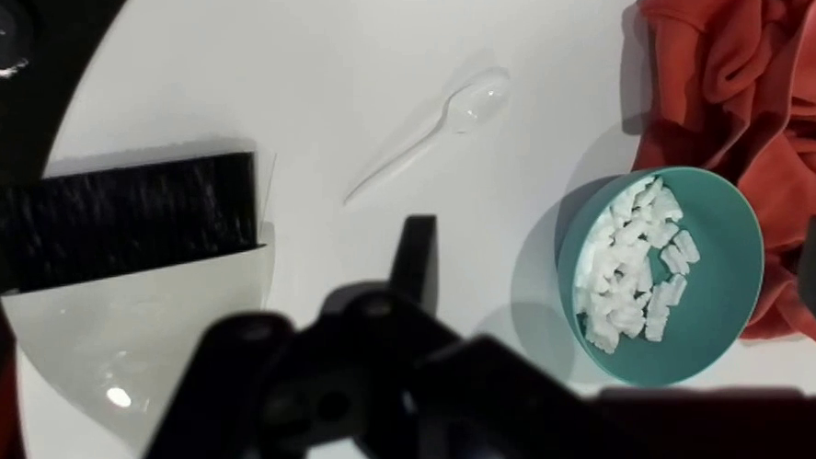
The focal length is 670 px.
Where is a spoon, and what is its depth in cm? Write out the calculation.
Location: (475, 101)
Endpoints: (343, 204), (509, 77)
Apparent span = √((509 - 343)² + (204 - 77)²) = 209 px
Physical span ≈ 15.4 cm
Depth = focal length × physical span / apparent span = 670 × 15.4 / 209 = 49.4 cm
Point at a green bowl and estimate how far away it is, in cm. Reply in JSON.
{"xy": [708, 317], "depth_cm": 55.9}
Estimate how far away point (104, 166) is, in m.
0.41
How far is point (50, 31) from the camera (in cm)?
107.7
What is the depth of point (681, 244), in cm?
57.1
